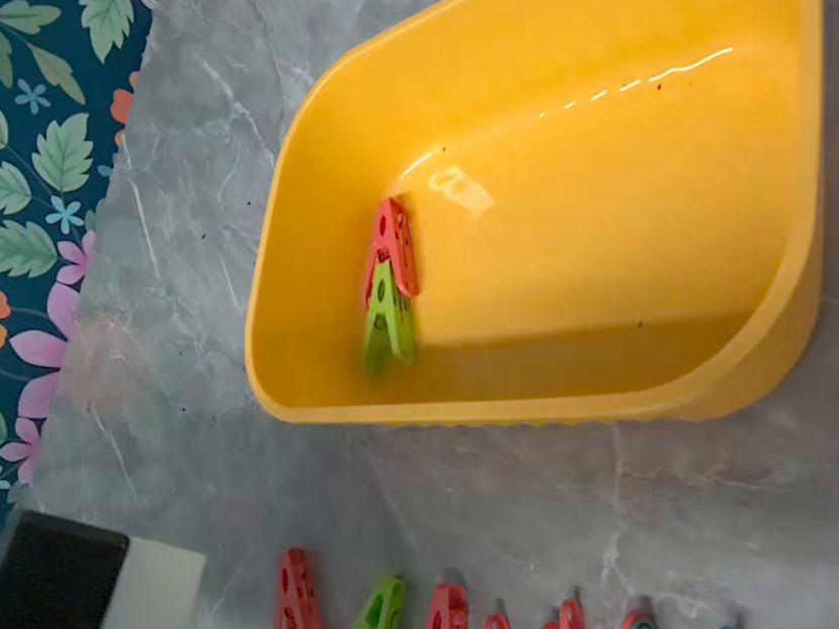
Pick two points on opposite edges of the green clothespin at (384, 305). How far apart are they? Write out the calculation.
Actual size ~ 4.3 cm
Edge pixels: (379, 264), (390, 354)
Size in the image = sqrt((390 - 379)**2 + (354 - 264)**2) = 91 px
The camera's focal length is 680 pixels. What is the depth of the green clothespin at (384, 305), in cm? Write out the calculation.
Distance = focal length * actual size / size in the image = 680 * 4.3 / 91 = 32.1 cm
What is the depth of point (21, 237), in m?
0.642
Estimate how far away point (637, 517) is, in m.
0.248
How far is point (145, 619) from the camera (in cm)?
15.9
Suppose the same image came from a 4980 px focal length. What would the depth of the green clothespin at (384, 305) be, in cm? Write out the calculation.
Distance = focal length * actual size / size in the image = 4980 * 4.3 / 91 = 235.3 cm
